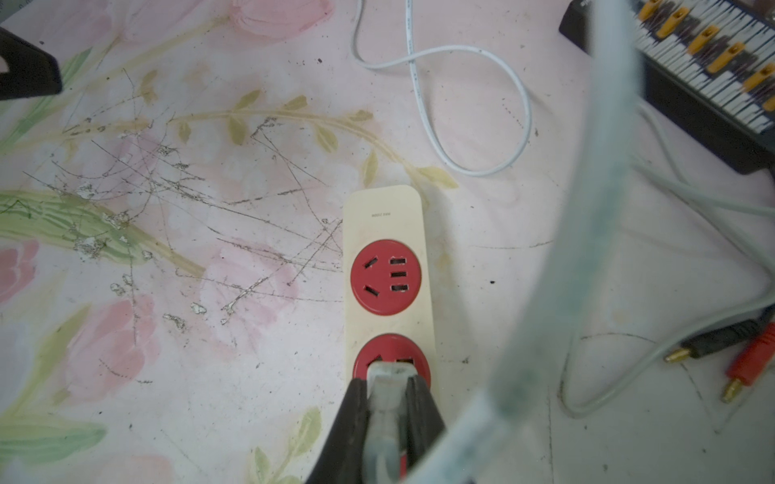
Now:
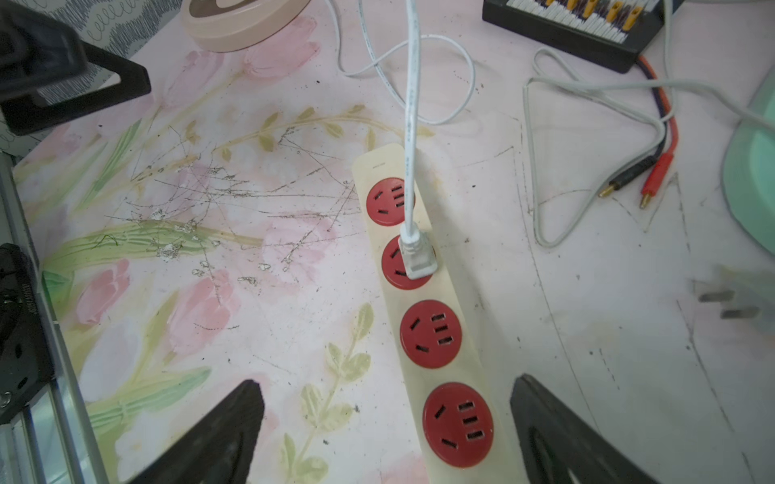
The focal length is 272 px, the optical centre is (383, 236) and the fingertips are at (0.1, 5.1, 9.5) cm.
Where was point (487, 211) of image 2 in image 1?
[502, 326]
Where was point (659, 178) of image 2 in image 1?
[760, 361]
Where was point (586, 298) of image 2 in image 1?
out of view
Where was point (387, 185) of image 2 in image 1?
[385, 251]
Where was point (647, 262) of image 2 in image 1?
[709, 481]
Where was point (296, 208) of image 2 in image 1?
[255, 238]
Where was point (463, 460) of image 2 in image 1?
out of view
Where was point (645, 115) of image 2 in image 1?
[759, 251]
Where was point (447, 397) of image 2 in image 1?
out of view
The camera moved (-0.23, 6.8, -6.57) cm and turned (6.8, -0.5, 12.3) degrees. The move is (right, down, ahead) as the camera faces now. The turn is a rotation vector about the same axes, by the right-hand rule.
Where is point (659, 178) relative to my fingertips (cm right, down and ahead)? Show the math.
Same point in image 1: (760, 361)
Lens distortion: small
Corrected for the turn = (760, 361) rotated by (-6.8, 0.5, -12.3) degrees = (807, 313)
Parallax in x = 807 - 659 = 148 px
Pixels from centre = 807 - 383 = 424 px
Depth = (focal length * move right - pixels from centre * move ahead) / parallax = (272 * (-0.23) - 424 * (-6.57)) / 148 = (-62.56 - (-2785.68)) / 148 = 2723.12 / 148 = 18.4 cm
Right of the camera: about 18.8 cm
Down from the camera: about -3.7 cm
From the fingertips = (right, down, depth) - fingertips = (18.8, -3.7, 18.4) - (0.1, 5.1, 9.5) = (18.7, -8.8, 8.9) cm
Between the fingers? no
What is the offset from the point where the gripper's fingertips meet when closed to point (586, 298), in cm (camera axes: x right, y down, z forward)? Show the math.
Same point in image 1: out of view, so can't triangulate
Depth by eye: about 17.8 cm
Right of the camera: about 13.4 cm
Down from the camera: about 3.8 cm
From the fingertips = (right, down, depth) - fingertips = (13.4, 3.8, 17.8) - (0.1, 5.1, 9.5) = (13.3, -1.3, 8.3) cm
Between the fingers? no
